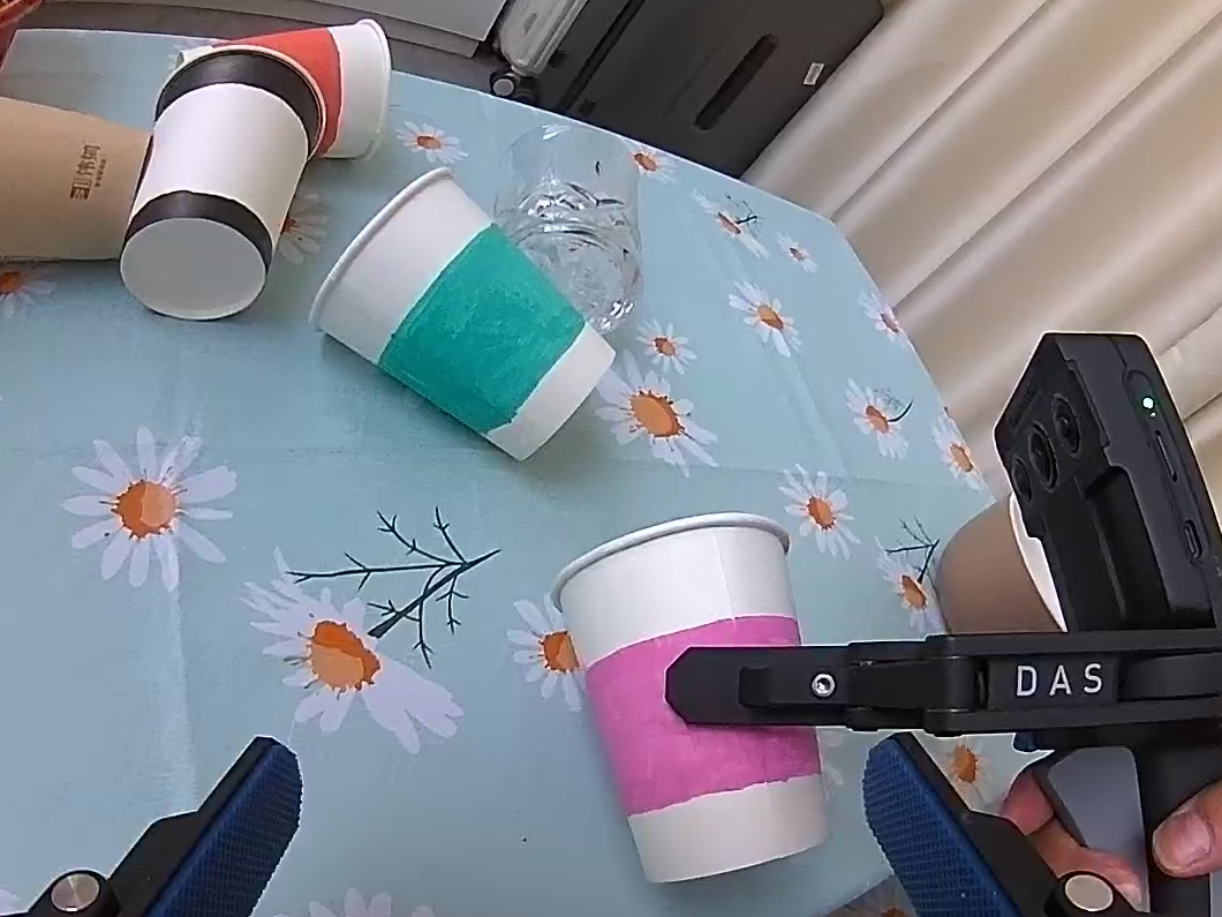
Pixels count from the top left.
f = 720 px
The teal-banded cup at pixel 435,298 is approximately 5.9 cm in width.
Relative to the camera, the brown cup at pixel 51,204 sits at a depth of 16.8 cm.
